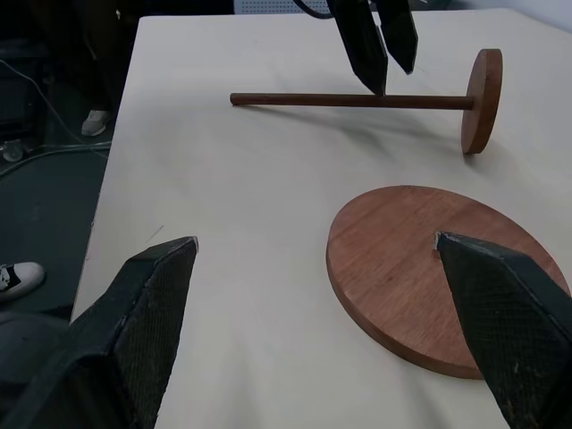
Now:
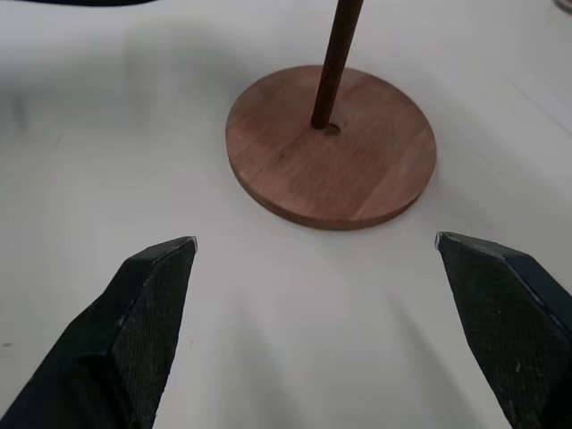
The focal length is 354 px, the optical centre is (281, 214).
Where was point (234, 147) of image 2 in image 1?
[338, 262]
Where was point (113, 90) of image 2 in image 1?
[216, 190]
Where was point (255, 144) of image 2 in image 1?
[360, 261]
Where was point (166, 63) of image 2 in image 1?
[268, 170]
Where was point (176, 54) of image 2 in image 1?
[278, 163]
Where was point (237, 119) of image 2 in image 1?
[340, 232]
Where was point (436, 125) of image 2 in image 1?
[557, 262]
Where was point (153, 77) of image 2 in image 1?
[255, 181]
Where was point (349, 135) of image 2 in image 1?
hidden
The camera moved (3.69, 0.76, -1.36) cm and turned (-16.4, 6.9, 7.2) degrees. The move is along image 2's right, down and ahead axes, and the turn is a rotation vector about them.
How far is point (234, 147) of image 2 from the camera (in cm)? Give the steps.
Same point in image 1: (338, 262)
Lens distortion: small
Corrected for the turn = (338, 262) rotated by (16.4, -6.9, -7.2) degrees = (294, 155)
Parallax in x = 294 - 234 = 60 px
Pixels from centre = 294 - 281 = 13 px
Depth = (focal length * move right - pixels from centre * move ahead) / parallax = (354 * 3.69 - 13 * (-1.36)) / 60 = (1306.26 - (-17.68)) / 60 = 1323.94 / 60 = 22.1 cm
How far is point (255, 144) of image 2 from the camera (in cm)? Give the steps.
Same point in image 1: (360, 261)
Lens distortion: small
Corrected for the turn = (360, 261) rotated by (16.4, -6.9, -7.2) degrees = (315, 152)
Parallax in x = 315 - 255 = 60 px
Pixels from centre = 315 - 281 = 34 px
Depth = (focal length * move right - pixels from centre * move ahead) / parallax = (354 * 3.69 - 34 * (-1.36)) / 60 = (1306.26 - (-46.24)) / 60 = 1352.5 / 60 = 22.5 cm
